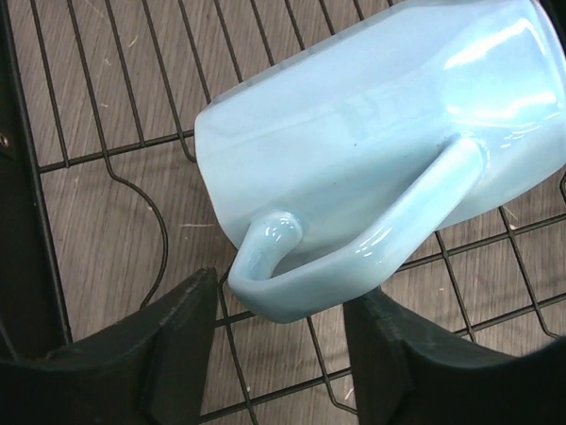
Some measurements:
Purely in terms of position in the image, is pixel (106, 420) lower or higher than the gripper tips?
Pixel (106, 420) is lower in the image.

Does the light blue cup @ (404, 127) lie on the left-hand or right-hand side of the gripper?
Easy: right.

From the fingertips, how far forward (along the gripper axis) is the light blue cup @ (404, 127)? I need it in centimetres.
Roughly 1.2 cm ahead of the tips.

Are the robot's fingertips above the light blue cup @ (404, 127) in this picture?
No.

